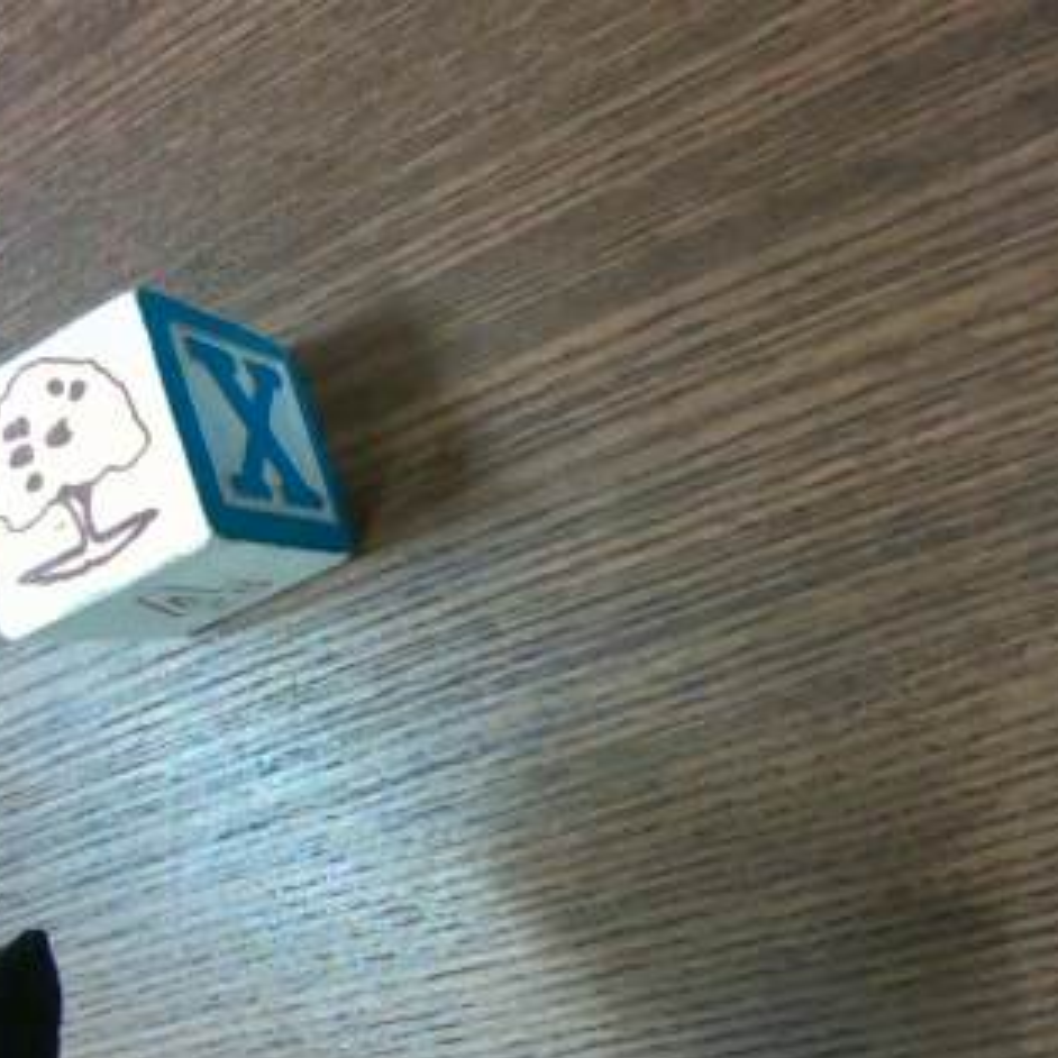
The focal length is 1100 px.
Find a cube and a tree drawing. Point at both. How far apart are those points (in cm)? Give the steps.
Cube: pixel (136, 453), depth ≈ 11.6 cm
Tree drawing: pixel (62, 436), depth ≈ 11.8 cm
Offset across the image ≈ 1.0 cm
Depth offset = 11.8 - 11.6 = 0.2 cm
Total distance = √(offset across the image² + depth offset²) = √(1.0² + 0.2²) = 1.0 cm
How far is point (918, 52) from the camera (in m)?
0.121
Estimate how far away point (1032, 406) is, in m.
0.116
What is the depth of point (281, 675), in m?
0.145
